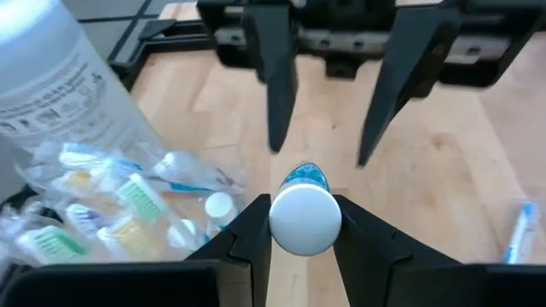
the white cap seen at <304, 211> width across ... 2.2 cm
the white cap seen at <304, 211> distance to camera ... 8.5 cm
